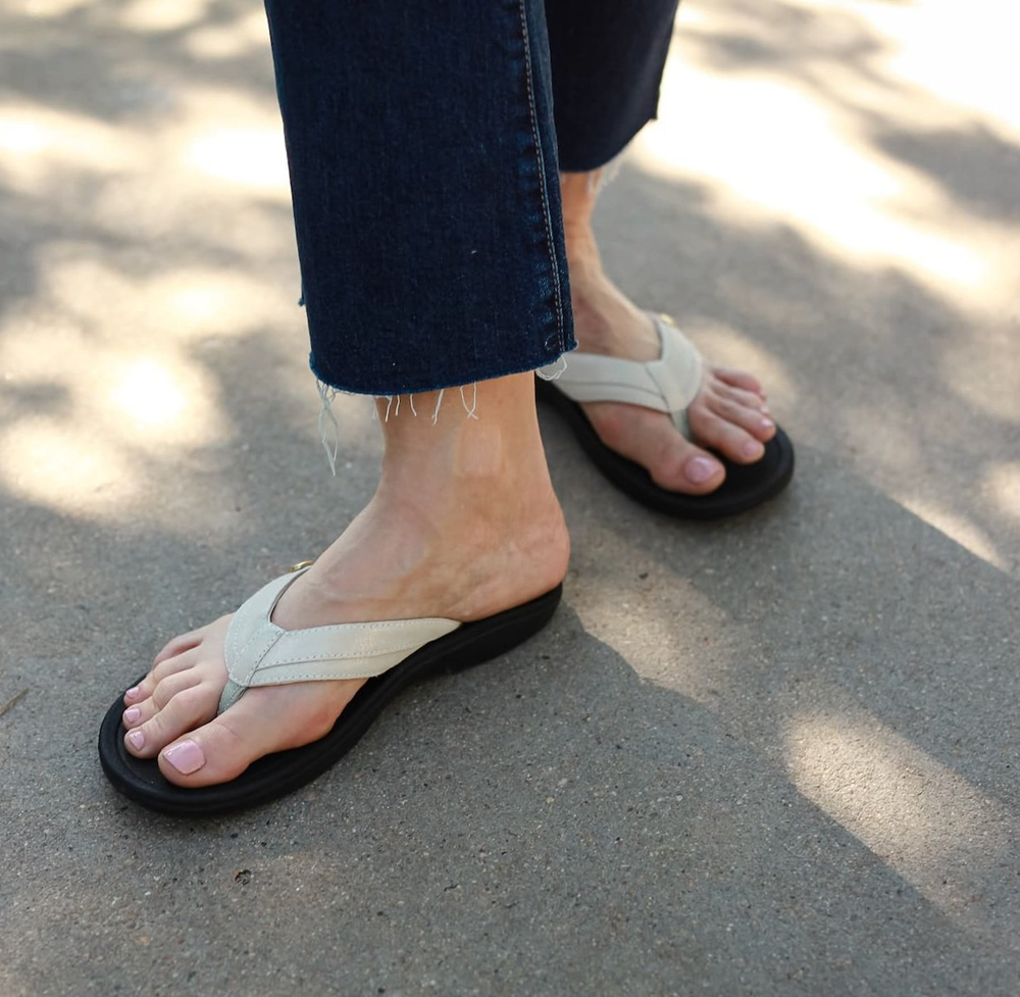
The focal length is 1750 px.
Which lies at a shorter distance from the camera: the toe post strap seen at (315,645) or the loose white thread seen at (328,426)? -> The toe post strap is in front.
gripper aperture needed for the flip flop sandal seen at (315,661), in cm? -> 8.4 centimetres wide.
